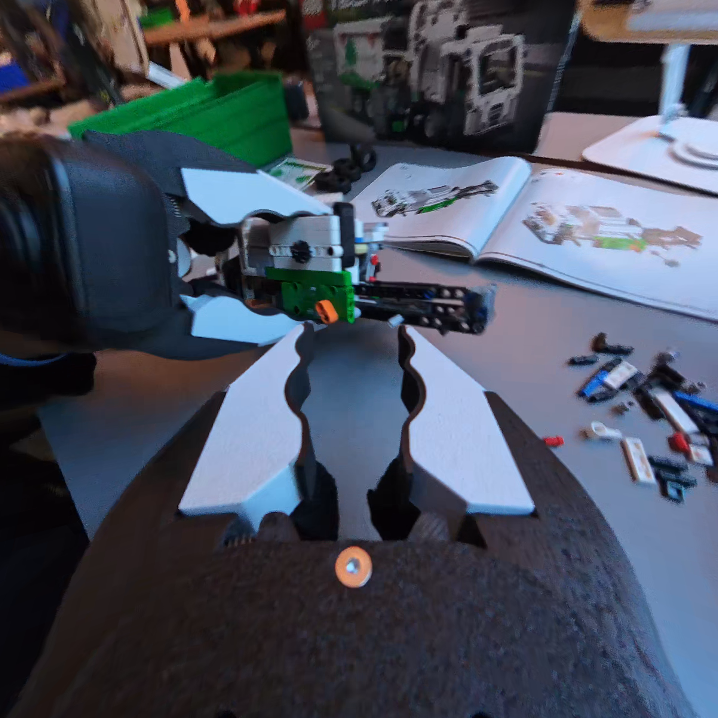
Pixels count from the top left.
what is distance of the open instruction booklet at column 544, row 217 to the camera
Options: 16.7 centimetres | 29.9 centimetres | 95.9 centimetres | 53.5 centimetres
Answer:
29.9 centimetres
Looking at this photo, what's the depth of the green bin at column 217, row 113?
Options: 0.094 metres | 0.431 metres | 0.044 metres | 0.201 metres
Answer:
0.431 metres
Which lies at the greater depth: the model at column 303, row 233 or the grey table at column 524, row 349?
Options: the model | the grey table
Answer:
the grey table
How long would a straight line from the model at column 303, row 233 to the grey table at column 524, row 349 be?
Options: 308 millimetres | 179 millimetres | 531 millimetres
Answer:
179 millimetres
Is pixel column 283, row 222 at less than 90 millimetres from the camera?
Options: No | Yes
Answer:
No
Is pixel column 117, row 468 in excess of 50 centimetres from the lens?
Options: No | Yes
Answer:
No
